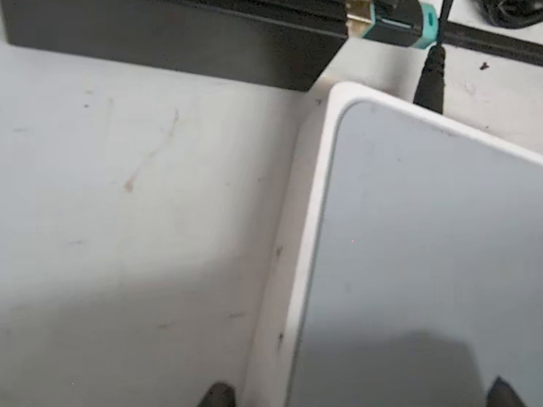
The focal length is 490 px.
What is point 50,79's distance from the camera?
0.112m

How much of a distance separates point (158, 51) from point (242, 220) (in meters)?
0.040

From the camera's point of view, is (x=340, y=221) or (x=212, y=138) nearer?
(x=340, y=221)

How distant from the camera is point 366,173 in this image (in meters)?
0.097

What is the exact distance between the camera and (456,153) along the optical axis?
0.103 meters

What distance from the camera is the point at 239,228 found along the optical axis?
0.116 metres

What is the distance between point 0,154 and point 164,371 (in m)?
0.051

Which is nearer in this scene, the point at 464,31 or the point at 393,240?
the point at 393,240

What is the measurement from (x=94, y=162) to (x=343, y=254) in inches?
2.21

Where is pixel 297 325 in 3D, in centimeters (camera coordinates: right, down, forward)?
(0.5, 1.9, 9.0)

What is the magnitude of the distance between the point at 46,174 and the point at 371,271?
2.66 inches

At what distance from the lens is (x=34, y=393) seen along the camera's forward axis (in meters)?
0.102

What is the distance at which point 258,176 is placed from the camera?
11.9cm

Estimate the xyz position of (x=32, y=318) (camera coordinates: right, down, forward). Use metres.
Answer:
(-0.043, 0.019, 0.104)

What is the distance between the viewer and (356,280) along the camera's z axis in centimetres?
9.3

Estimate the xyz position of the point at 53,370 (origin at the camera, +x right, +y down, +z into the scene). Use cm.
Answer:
(-3.8, 2.8, 10.3)

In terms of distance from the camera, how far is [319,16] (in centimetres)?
10.1

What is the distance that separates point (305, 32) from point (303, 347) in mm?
57

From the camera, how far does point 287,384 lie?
8.8 centimetres

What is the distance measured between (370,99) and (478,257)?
39 millimetres

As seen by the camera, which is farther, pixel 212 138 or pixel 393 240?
pixel 212 138
